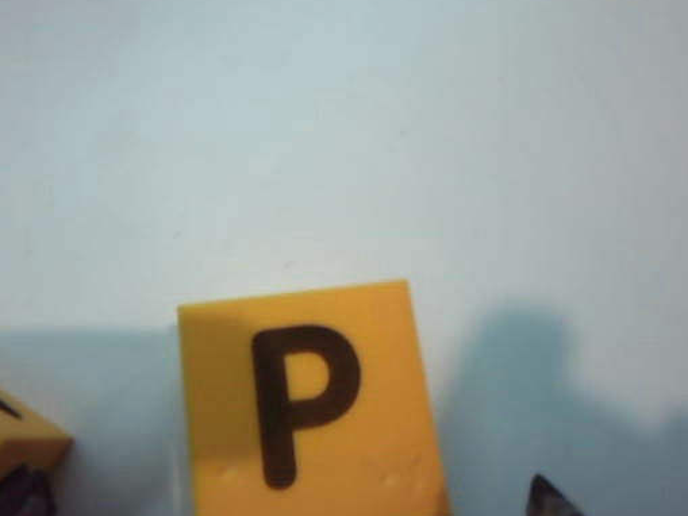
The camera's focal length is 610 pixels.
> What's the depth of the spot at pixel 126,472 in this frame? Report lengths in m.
0.161 m
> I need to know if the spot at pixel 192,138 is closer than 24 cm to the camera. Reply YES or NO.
YES
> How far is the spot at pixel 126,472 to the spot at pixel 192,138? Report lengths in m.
0.097 m
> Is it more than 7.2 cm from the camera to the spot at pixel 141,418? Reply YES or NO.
YES
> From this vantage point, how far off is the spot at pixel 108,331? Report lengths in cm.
17.0 cm
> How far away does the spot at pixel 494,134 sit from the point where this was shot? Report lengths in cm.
20.6 cm
